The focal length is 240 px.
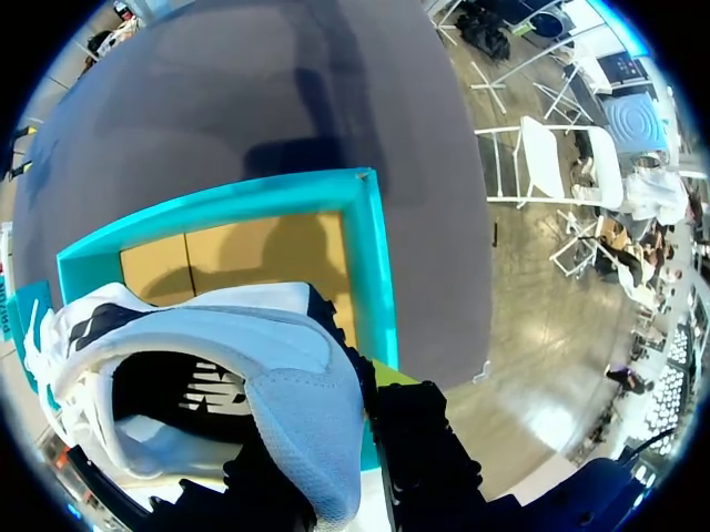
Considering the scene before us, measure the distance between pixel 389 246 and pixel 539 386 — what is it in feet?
8.64

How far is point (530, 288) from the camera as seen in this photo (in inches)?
54.06

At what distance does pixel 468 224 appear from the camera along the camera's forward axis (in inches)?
12.77

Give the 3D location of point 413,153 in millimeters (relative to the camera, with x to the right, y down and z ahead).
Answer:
(84, -166, 295)

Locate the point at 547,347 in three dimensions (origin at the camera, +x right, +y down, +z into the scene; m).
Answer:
(1.824, 0.719, 1.558)

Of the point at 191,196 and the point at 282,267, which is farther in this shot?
the point at 282,267

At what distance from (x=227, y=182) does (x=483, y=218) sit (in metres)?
0.38

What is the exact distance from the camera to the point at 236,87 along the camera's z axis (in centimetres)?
23.4

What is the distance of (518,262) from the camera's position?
51.58 inches

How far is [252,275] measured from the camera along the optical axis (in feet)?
0.90

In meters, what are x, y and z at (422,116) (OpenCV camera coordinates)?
(0.104, -0.234, 0.290)

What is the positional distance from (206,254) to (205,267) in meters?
0.02

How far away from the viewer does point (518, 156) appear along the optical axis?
47.69 inches

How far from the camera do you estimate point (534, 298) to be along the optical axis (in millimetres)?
1397

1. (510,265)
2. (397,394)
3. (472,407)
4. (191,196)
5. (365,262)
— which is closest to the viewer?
(397,394)

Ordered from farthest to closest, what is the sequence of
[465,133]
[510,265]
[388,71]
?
[510,265] > [465,133] > [388,71]

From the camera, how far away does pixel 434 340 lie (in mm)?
339

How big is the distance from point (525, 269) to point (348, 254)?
1606 mm

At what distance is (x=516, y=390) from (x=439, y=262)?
6.968 feet

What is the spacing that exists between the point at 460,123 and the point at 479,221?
16.8 cm

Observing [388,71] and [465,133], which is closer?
[388,71]

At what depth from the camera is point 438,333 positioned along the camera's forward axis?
0.34 meters

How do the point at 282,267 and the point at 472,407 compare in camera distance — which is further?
the point at 472,407
